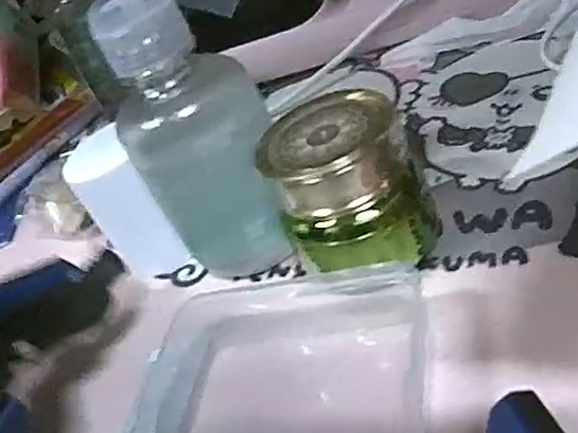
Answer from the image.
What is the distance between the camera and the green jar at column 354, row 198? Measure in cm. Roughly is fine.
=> 18 cm
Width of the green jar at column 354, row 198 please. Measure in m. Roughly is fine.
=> 0.04 m
